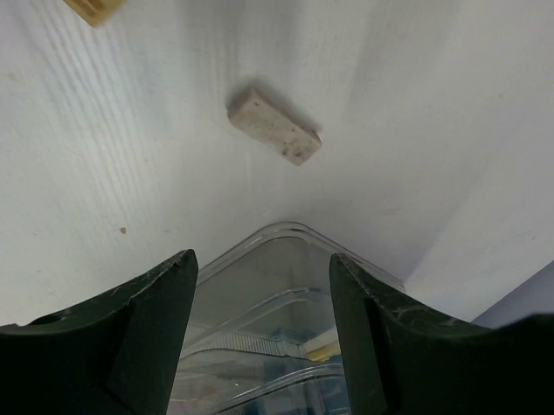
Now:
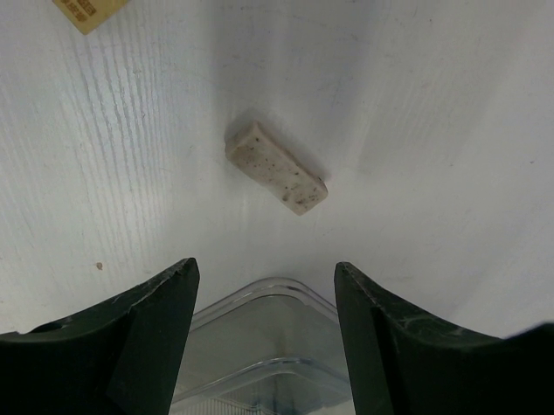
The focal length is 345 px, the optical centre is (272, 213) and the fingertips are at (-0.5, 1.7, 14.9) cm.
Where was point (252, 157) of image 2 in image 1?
[253, 120]
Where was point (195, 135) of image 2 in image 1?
[199, 105]
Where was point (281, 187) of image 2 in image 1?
[280, 143]
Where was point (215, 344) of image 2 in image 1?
[232, 286]
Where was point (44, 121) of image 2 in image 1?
[60, 107]
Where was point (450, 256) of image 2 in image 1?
[431, 187]
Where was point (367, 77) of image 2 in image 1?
[349, 36]
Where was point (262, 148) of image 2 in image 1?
[261, 112]
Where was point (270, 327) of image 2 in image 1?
[279, 266]
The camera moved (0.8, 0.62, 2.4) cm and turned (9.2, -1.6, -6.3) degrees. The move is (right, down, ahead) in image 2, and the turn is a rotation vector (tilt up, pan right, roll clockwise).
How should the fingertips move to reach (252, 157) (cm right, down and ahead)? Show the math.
In image 1: (253, 120)
Lens distortion: small
Corrected for the turn = (253, 120) rotated by (-9.2, 1.6, 6.3) degrees = (270, 176)
Shift in y = 176 - 157 = 19 px
Pixels from centre = 176 - 213 = -37 px
Depth = (focal length · move down - pixels from centre · move ahead) / shift = (345 · 0.62 - (-37) · 2.4) / 19 = (213.9 - (-88.8)) / 19 = 302.7 / 19 = 15.9 cm
Right of the camera = (x - centre x) · depth / focal length = (252 - 272) · 15.9 / 345 = -0.9 cm
Down from the camera = (y - centre y) · depth / focal length = (157 - 213) · 15.9 / 345 = -2.6 cm
Offset = (right, down, depth) - fingertips = (-0.9, -2.6, 15.9) - (-0.5, 1.7, 14.9) = (-0.4, -4.3, 1.0) cm
Between the fingers? no
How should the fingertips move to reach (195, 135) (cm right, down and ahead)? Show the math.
In image 1: (199, 105)
Lens distortion: small
Corrected for the turn = (199, 105) rotated by (-9.2, 1.6, 6.3) degrees = (220, 157)
Shift in x = 220 - 195 = 25 px
Pixels from centre = 220 - 272 = -52 px
Depth = (focal length · move right - pixels from centre · move ahead) / shift = (345 · 0.8 - (-52) · 2.4) / 25 = (276 - (-124.8)) / 25 = 400.8 / 25 = 16.0 cm
Right of the camera = (x - centre x) · depth / focal length = (195 - 272) · 16.0 / 345 = -3.6 cm
Down from the camera = (y - centre y) · depth / focal length = (135 - 213) · 16.0 / 345 = -3.6 cm
Offset = (right, down, depth) - fingertips = (-3.6, -3.6, 16.0) - (-0.5, 1.7, 14.9) = (-3.1, -5.3, 1.1) cm
Between the fingers? no
